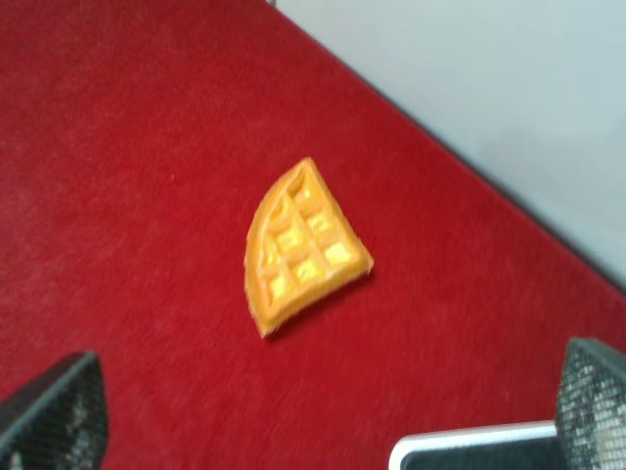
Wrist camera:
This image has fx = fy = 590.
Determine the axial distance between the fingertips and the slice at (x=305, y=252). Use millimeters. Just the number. 236
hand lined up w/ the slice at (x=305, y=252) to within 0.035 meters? No.
